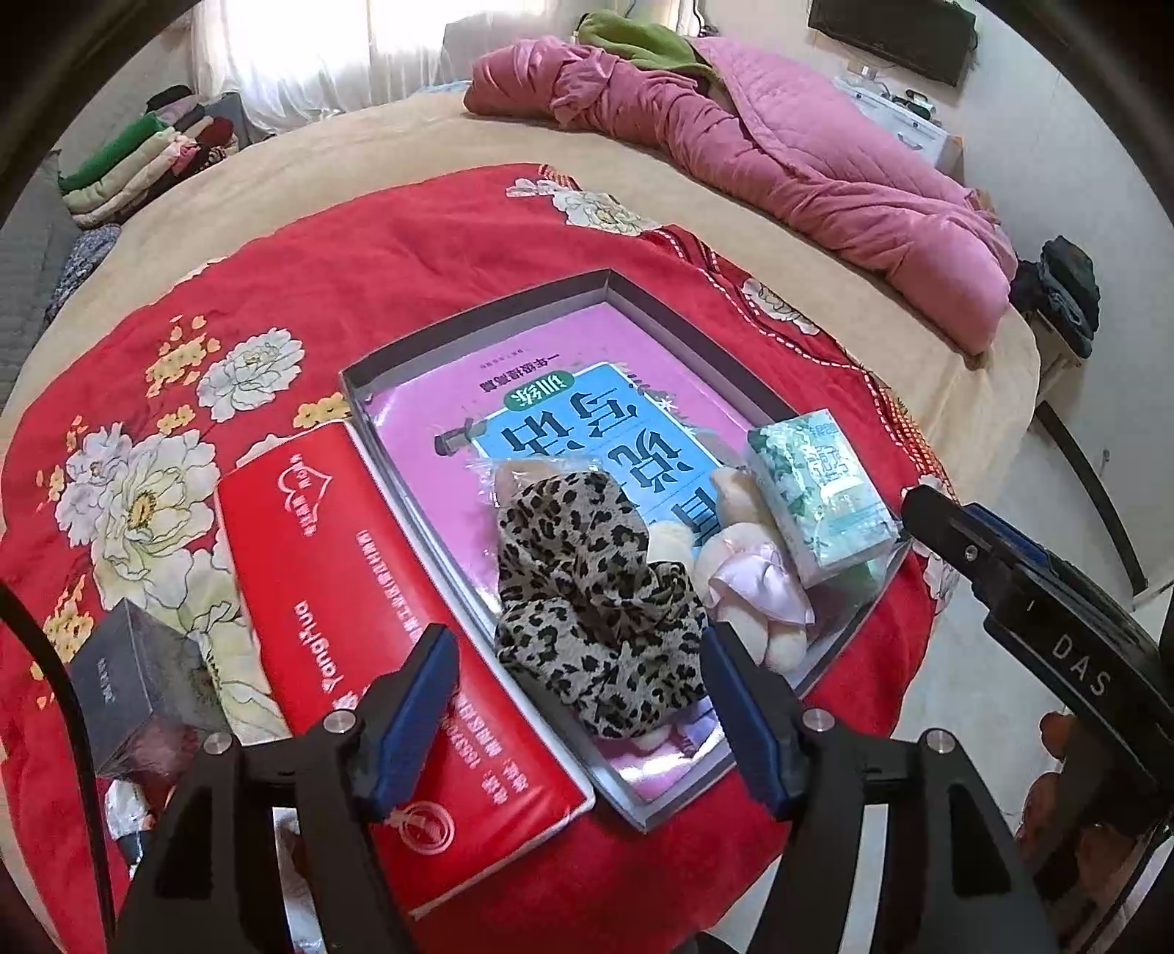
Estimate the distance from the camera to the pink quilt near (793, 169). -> Its depth is about 44.5 cm.
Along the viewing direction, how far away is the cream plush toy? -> I'd estimate 18.1 cm.
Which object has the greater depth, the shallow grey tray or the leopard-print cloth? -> The shallow grey tray is deeper.
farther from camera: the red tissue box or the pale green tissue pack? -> The pale green tissue pack, it's more distant.
